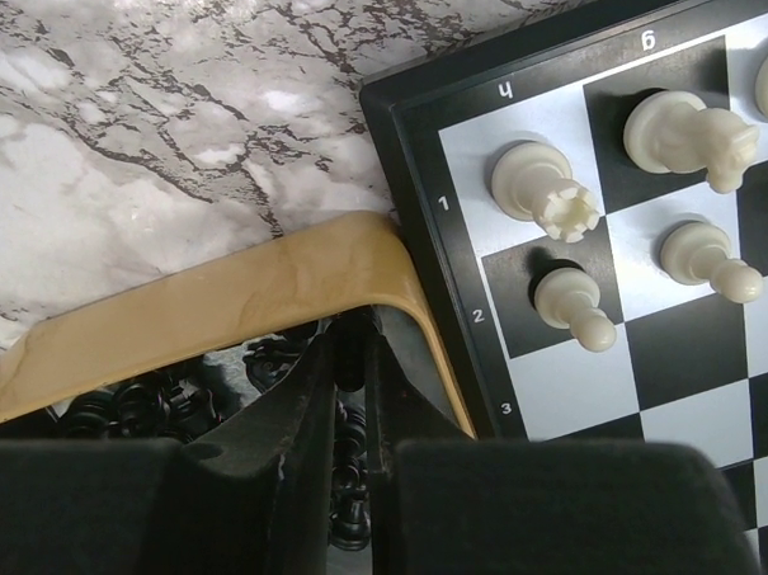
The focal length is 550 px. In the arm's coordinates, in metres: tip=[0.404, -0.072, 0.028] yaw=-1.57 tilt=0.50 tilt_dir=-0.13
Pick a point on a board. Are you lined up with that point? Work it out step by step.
Board: pixel (767, 381)
Spot straight below the gripper: (351, 346)
Gap right in the picture ~ 0.118 m
Gap up in the picture ~ -0.013 m
Picture right, in the arm's axes = (cos(yaw), sin(yaw)) = (cos(-1.57), sin(-1.57)) = (0.001, -1.000)
Picture up, in the arm's axes = (-sin(yaw), cos(yaw)) = (1.000, 0.001)
Move = gap right * picture right + gap up * picture up = 0.118 * (0.001, -1.000) + (-0.013) * (1.000, 0.001) = (-0.013, -0.118) m
Target = tip + move = (0.404, -0.072) + (-0.013, -0.118) = (0.391, -0.190) m
Length of the move = sqrt((-0.013)**2 + (-0.118)**2) = 0.119 m
Lined up (within 0.02 m)? 0.119 >= 0.02, so no
